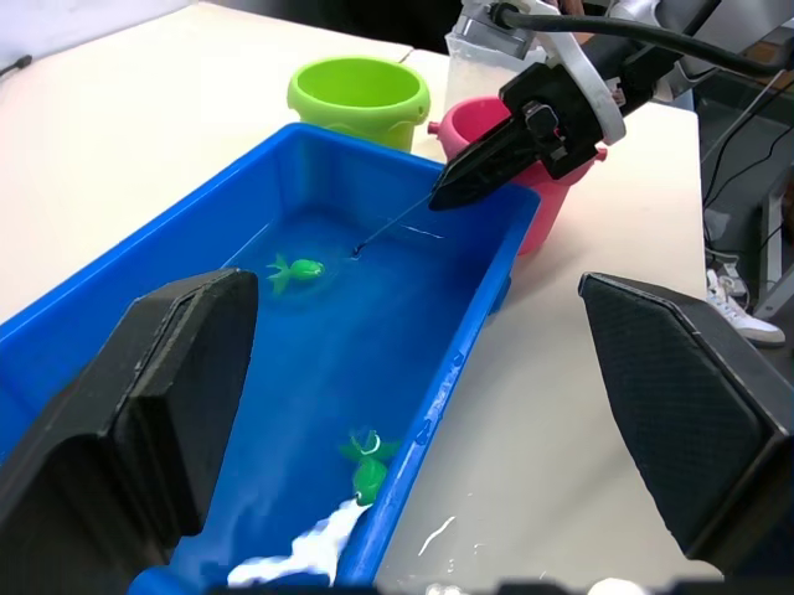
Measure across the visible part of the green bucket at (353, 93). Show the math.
Actual span ≈ 11.4 cm
Endpoints: (293, 76), (427, 115)
Span in the image = √((427 - 293)² + (115 - 76)²) = 140 px
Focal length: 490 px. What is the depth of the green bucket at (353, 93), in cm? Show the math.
Distance = focal length · actual span / span in the image = 490 · 11.4 / 140 = 39.9 cm
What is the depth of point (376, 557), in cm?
17.3
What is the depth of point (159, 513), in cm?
6.4
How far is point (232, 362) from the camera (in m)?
0.082
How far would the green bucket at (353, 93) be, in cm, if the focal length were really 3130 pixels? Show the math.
Distance = focal length · actual span / span in the image = 3130 · 11.4 / 140 = 254.9 cm
